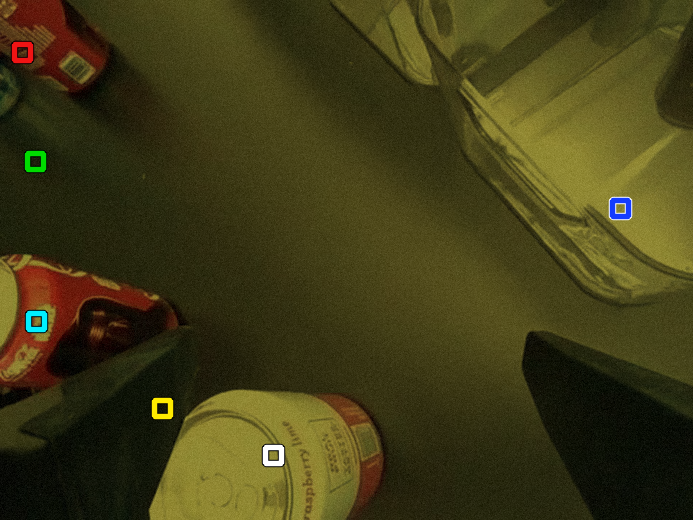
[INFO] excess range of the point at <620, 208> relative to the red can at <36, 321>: 5.1 cm
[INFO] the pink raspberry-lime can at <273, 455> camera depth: 15.6 cm
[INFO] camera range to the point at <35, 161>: 40.4 cm
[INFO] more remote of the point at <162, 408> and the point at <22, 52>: the point at <22, 52>
